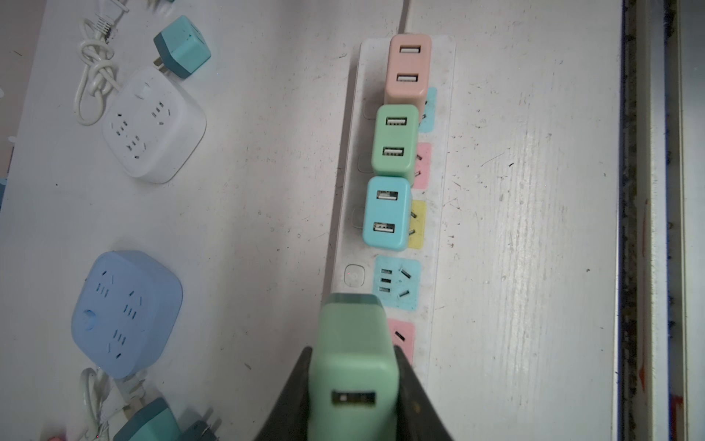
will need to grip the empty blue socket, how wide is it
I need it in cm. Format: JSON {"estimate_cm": 3.3}
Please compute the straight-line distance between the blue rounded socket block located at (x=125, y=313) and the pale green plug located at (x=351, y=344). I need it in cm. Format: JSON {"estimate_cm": 27.6}
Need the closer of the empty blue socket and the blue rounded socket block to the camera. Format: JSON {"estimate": "empty blue socket"}
